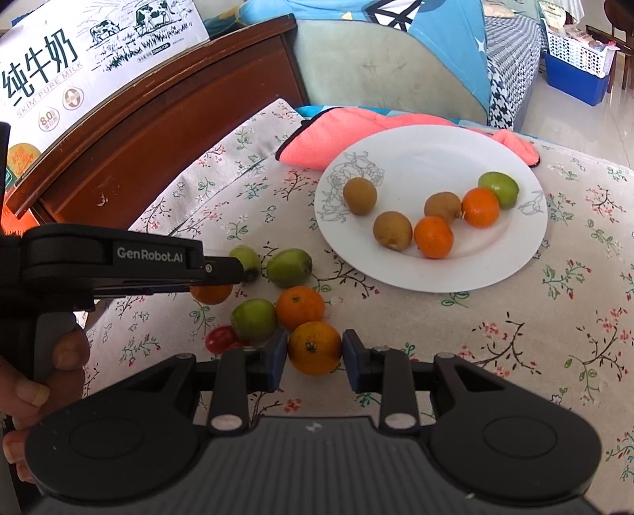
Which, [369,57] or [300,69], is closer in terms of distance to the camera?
[369,57]

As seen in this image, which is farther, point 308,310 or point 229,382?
point 308,310

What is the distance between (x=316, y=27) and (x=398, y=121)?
23.4 centimetres

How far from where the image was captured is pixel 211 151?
14.22 inches

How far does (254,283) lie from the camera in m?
0.239

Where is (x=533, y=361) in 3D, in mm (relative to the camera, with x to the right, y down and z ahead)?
(136, 58, 137)

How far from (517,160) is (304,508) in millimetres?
300

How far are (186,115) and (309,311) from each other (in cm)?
32.0

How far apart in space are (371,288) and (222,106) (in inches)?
13.38

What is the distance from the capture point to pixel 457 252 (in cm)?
19.6

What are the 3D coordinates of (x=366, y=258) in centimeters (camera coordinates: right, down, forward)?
(3.8, -0.6, 20.7)

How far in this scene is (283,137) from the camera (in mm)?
406

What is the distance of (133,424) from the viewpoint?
4.9 centimetres

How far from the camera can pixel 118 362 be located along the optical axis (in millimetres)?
228

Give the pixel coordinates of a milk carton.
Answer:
(79, 52)

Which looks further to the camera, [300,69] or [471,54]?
[300,69]

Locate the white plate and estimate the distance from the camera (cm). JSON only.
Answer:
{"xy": [436, 158], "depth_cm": 26.0}

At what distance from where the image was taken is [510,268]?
16.7 cm

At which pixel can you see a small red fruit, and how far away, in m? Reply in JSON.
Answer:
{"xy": [220, 338], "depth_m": 0.198}

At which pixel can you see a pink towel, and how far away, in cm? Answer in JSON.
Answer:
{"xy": [337, 131], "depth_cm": 31.3}

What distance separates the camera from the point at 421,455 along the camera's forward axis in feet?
0.148
